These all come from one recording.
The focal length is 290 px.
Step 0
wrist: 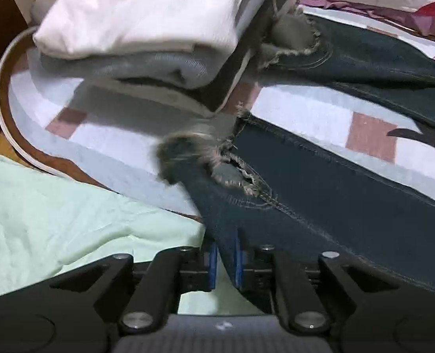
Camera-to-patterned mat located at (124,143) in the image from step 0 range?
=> Around 41 centimeters
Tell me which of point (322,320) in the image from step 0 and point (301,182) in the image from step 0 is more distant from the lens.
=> Point (301,182) in the image from step 0
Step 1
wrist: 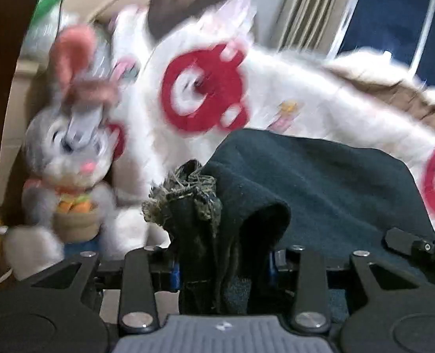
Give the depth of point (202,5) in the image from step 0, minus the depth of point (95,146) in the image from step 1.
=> -23 centimeters
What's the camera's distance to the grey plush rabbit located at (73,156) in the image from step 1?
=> Around 48 centimeters
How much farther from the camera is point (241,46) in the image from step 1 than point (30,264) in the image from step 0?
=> 31 centimeters
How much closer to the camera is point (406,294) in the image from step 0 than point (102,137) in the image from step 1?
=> 46 centimeters
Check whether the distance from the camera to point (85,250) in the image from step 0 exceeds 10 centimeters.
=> Yes
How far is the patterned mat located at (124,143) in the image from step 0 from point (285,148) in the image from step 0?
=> Around 22 centimeters
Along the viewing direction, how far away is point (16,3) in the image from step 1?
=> Around 18 centimeters
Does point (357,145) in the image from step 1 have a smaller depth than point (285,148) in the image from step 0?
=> No
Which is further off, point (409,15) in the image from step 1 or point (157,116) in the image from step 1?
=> Point (409,15) in the image from step 1
